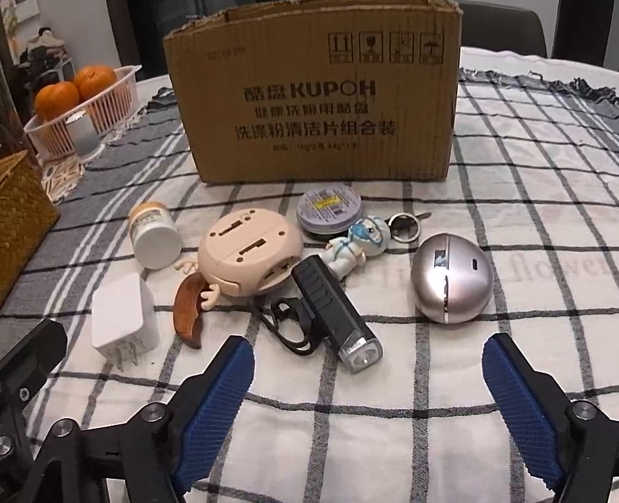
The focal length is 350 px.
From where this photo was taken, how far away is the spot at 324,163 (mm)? around 294 millimetres
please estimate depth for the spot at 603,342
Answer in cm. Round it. around 16 centimetres
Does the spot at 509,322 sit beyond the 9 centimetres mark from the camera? yes
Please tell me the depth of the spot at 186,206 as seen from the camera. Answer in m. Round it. around 0.32 metres
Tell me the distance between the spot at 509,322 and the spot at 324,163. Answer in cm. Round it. around 19 centimetres
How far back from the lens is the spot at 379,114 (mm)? around 251 millimetres
